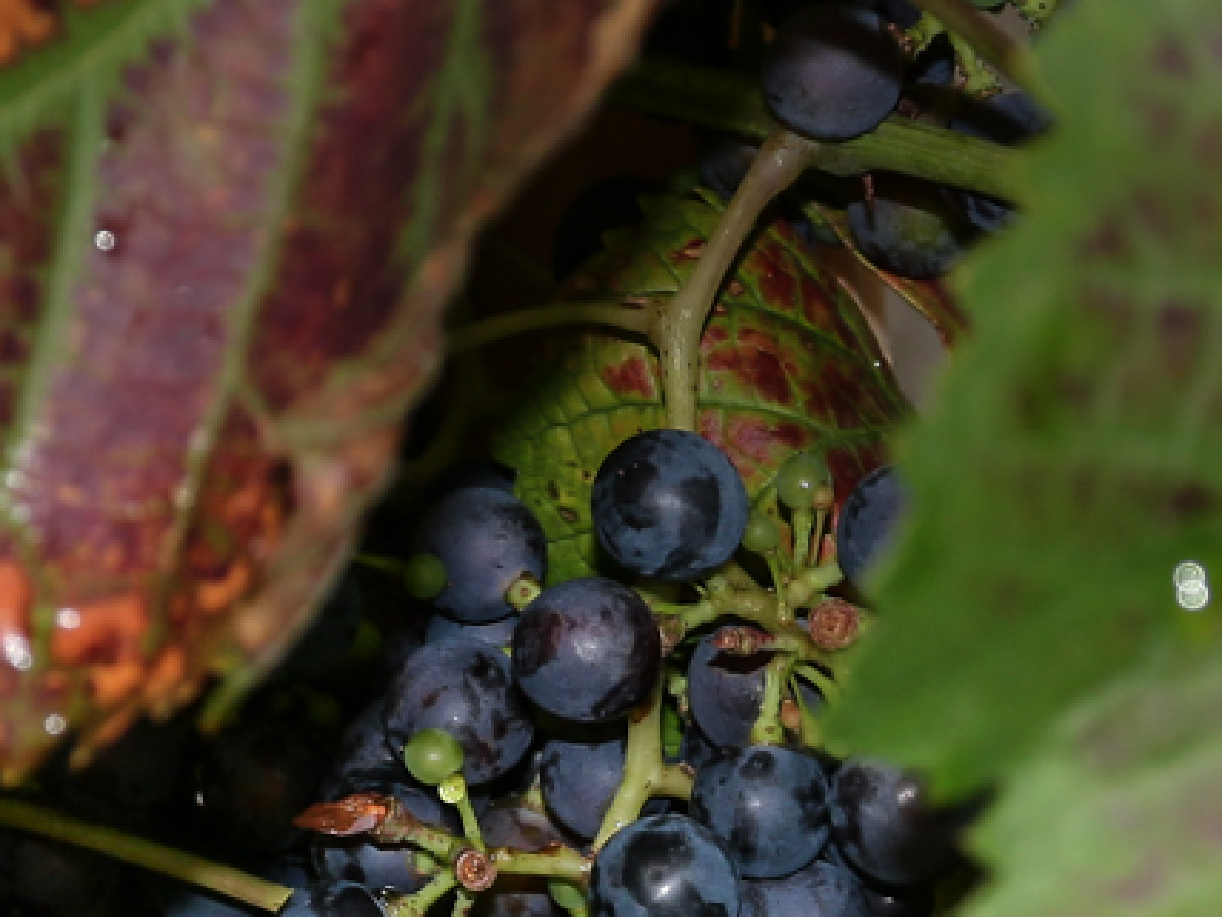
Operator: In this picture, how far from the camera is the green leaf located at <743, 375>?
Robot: 10.1 in.
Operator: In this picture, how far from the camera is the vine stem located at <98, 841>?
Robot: 9.7 in.
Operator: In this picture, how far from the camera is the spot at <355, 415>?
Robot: 7.0 in.
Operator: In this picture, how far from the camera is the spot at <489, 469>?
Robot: 10.0 in.
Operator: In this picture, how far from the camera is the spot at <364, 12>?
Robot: 7.3 in.
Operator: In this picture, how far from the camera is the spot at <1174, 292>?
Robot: 6.4 in.
